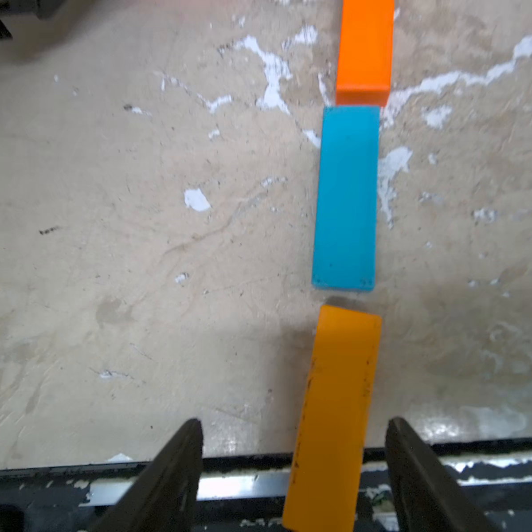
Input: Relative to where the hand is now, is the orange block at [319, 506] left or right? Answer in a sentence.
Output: In the photo, the orange block at [319, 506] is found to the right of the gripper.
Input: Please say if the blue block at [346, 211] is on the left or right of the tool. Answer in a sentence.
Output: For alignment with the blue block at [346, 211], the direction of travel is right.
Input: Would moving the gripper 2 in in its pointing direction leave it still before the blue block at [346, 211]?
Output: yep
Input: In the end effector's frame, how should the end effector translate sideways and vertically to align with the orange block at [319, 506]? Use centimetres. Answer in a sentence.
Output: The in-plane displacement from the gripper axis to the orange block at [319, 506] amounts to 1.1 cm right and 4.9 cm down.
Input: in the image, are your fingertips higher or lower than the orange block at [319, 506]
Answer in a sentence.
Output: In the image, the fingertips appear higher than the orange block at [319, 506].
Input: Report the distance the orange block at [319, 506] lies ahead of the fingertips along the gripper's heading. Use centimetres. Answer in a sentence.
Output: Along the tool axis, the orange block at [319, 506] sits beyond the tool tip by 0.6 cm.
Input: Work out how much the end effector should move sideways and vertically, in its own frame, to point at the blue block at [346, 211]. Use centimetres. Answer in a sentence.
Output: To line the gripper up with the blue block at [346, 211] in its own frame, it should move 2.5 cm right and 4.5 cm up.
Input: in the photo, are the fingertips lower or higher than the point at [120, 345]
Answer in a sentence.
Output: In the photo, the fingertips appear lower than the point at [120, 345].
